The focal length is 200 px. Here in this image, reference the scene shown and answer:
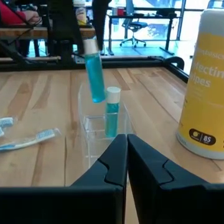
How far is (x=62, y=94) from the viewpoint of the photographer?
0.52 metres

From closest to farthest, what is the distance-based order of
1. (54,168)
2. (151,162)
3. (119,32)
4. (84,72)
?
(151,162)
(54,168)
(84,72)
(119,32)

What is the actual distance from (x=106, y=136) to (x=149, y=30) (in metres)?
4.42

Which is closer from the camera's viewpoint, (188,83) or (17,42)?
(188,83)

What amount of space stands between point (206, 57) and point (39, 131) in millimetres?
303

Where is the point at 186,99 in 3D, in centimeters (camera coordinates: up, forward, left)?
(2.0, 32.5, -12.0)

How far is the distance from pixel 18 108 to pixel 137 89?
1.001ft

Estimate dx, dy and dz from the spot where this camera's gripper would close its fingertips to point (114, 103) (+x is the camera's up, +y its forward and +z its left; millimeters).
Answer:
(31, 210, 6)

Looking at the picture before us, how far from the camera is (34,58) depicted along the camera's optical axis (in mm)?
754

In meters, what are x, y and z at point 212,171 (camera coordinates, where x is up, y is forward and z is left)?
(-0.088, 0.298, -0.148)

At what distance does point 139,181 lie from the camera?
8.2cm

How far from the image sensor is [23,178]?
0.908ft

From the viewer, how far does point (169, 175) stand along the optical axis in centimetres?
6.4

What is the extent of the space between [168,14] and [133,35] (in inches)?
32.17

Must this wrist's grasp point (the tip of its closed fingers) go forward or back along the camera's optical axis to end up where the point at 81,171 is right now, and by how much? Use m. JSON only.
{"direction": "forward", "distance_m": 0.182}

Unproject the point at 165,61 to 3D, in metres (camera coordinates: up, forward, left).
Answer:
(0.185, 0.745, -0.196)

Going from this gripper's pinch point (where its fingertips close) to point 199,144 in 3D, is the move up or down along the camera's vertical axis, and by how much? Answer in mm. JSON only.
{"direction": "down", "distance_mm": 33}

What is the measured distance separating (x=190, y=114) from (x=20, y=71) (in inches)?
22.61

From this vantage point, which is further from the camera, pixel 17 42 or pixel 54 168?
pixel 17 42

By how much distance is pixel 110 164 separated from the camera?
0.236ft

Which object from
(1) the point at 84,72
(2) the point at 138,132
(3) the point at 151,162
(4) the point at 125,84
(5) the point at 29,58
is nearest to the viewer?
(3) the point at 151,162

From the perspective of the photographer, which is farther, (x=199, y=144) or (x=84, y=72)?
(x=84, y=72)

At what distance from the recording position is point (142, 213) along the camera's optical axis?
0.260ft

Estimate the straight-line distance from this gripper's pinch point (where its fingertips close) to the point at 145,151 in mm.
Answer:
26

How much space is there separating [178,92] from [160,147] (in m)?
0.25

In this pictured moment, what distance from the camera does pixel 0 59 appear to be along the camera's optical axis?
28.28 inches

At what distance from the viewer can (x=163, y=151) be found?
336 millimetres
